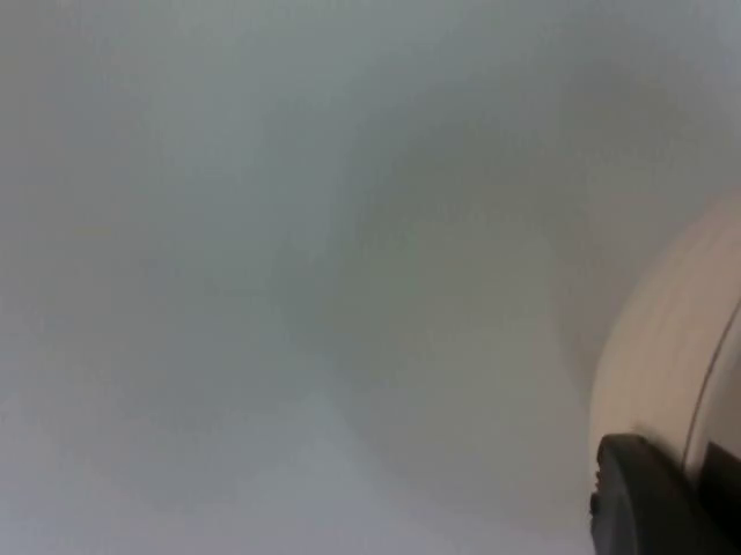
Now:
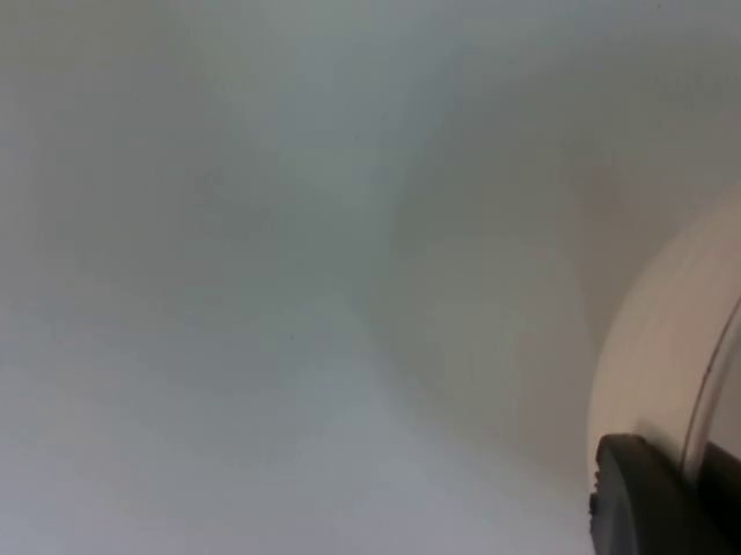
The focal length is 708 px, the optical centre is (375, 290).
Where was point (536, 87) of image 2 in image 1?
out of view
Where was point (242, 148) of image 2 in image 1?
out of view
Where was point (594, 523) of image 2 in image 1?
on the gripper
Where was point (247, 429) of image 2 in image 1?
[540, 131]
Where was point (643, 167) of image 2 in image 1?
out of view
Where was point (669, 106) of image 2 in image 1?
out of view
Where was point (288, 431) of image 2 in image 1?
[576, 140]
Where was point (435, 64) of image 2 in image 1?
out of view
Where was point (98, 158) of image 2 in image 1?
out of view
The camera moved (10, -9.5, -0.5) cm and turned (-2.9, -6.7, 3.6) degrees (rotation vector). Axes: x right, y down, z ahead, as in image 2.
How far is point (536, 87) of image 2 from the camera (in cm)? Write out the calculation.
Same point in image 1: out of view, so can't triangulate
Depth by eye ≈ 19.1 cm
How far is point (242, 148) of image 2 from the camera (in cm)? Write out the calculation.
Same point in image 1: out of view, so can't triangulate
Depth by eye ≈ 18.3 cm
